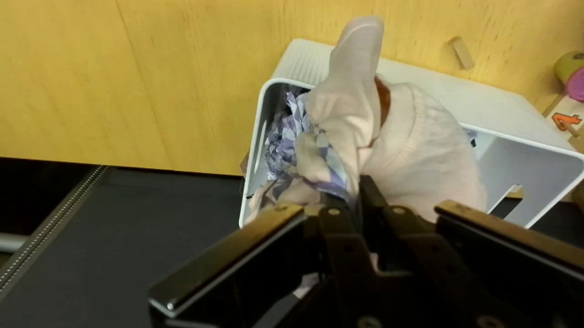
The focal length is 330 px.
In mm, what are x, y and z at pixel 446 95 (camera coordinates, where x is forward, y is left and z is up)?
(428, -198, 89)

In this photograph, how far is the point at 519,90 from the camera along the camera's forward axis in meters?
0.488

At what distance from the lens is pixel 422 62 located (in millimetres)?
486

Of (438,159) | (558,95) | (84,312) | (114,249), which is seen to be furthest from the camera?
(114,249)

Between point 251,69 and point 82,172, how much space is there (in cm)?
56.9

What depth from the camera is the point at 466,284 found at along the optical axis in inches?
3.27

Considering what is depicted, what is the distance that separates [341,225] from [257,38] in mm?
449

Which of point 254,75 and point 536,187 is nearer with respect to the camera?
point 536,187

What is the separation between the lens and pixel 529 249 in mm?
102

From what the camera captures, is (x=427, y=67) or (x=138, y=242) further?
(x=138, y=242)

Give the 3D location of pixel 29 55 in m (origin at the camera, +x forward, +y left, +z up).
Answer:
(0.593, 0.465, 0.194)

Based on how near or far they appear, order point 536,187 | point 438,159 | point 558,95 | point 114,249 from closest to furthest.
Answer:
point 438,159 → point 536,187 → point 558,95 → point 114,249

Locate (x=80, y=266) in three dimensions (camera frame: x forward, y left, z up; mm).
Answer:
(645, 408, -195)

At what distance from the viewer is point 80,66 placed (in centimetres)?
59.1

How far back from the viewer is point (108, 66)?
1.913ft

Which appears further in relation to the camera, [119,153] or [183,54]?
[119,153]

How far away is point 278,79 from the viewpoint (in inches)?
14.89

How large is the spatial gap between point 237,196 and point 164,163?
6.64 inches

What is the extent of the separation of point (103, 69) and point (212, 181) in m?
0.294

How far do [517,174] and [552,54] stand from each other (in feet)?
0.548

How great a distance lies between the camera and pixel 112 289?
61.2 centimetres

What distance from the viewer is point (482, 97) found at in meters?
0.443

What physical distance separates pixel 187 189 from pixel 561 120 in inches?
26.74
